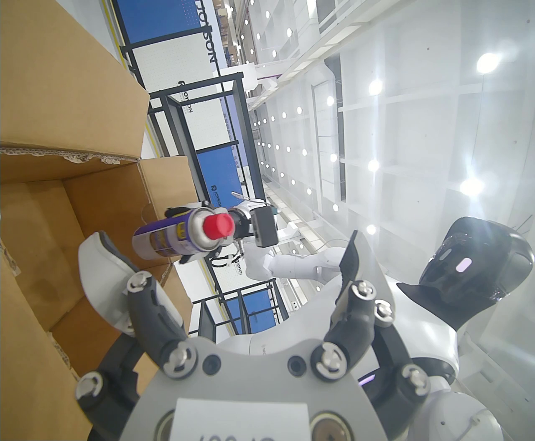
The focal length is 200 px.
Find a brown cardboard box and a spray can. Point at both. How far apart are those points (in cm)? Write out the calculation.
Brown cardboard box: at (73, 112), depth ≈ 19.2 cm
Spray can: at (197, 230), depth ≈ 25.7 cm
Gap in the image plane ≈ 16.8 cm
Depth gap = 25.7 - 19.2 = 6.5 cm
Total distance = sqrt(gap in the image plane^2 + depth gap^2) = sqrt(16.8^2 + 6.5^2) = 18.0 cm
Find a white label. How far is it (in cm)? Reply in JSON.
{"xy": [223, 417], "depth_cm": 5.1}
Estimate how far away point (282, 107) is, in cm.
778.1
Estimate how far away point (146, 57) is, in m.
2.284
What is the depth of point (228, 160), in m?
2.976
